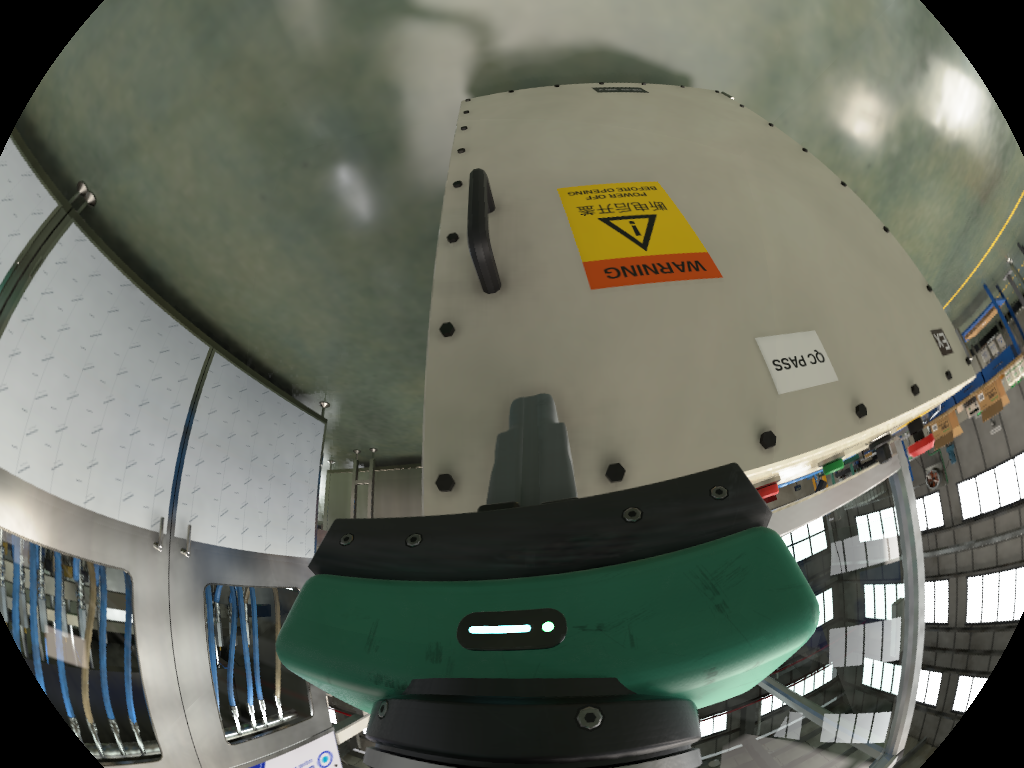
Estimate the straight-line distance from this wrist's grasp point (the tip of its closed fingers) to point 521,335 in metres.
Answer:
0.058

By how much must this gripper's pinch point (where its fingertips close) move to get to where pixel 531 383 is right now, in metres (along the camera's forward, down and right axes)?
(0.022, -0.014, 0.000)

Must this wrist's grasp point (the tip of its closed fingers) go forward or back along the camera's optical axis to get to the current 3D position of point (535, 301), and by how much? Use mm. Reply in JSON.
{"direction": "forward", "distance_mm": 49}

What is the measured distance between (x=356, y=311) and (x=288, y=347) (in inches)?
17.37

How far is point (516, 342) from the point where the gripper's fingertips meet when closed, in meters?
0.054

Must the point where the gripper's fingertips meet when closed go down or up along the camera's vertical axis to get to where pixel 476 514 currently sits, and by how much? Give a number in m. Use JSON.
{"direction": "down", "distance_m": 0.017}

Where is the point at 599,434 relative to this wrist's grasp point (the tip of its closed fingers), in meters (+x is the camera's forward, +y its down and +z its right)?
(0.003, 0.011, 0.033)

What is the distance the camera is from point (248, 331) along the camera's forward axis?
1104mm

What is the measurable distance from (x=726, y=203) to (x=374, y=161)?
75.9 cm

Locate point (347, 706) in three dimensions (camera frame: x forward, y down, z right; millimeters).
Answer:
(1639, 2681, -1367)

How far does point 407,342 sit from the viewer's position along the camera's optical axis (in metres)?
1.311

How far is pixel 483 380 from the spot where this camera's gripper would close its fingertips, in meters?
0.043

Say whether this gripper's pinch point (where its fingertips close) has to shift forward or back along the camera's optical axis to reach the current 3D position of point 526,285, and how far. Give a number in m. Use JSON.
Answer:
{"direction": "forward", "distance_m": 0.057}

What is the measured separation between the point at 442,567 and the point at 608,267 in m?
0.210

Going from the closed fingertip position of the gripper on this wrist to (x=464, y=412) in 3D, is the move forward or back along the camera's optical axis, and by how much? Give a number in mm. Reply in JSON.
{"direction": "forward", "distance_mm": 21}

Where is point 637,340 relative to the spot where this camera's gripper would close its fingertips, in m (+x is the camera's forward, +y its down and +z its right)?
(0.024, -0.040, 0.062)

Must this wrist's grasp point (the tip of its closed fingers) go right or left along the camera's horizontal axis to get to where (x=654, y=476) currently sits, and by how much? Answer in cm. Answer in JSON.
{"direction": "right", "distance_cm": 5.9}

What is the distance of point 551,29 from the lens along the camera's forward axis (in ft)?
1.305

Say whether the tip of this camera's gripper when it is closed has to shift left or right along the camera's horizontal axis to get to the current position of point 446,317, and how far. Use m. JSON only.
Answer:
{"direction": "left", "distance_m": 0.055}

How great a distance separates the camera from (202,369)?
89.9cm
